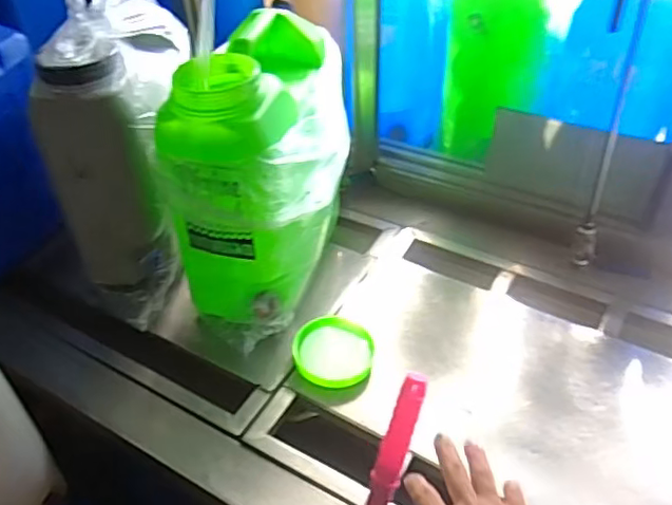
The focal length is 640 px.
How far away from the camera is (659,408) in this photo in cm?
93.4

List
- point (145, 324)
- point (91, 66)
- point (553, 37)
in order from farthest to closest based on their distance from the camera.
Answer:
point (553, 37) > point (145, 324) > point (91, 66)

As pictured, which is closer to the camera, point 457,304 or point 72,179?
point 72,179

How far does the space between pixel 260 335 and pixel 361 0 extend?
1.946 ft

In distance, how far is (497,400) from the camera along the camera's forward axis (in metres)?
0.930

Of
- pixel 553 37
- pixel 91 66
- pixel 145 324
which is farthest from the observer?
pixel 553 37

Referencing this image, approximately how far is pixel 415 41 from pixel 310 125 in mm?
494

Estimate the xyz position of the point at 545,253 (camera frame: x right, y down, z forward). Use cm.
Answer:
(37.5, 0.1, 120.1)

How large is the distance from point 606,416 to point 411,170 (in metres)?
0.607

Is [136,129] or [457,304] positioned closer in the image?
[136,129]

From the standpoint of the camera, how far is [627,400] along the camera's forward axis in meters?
0.942

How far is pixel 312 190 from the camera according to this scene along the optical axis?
90.8 centimetres

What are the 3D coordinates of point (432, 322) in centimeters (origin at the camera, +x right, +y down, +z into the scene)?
(15.1, 11.4, 105.4)

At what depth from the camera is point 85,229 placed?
1014 mm

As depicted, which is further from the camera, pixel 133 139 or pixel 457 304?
pixel 457 304

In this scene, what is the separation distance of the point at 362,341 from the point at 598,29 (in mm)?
637

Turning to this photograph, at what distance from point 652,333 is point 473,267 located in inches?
11.38

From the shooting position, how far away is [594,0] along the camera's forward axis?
1077 mm

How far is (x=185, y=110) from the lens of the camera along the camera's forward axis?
784mm

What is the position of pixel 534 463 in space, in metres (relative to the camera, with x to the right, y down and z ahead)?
(0.252, 0.273, 0.854)

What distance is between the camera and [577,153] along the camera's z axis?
107.3cm

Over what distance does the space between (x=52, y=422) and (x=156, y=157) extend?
2.535ft

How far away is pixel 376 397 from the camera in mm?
931
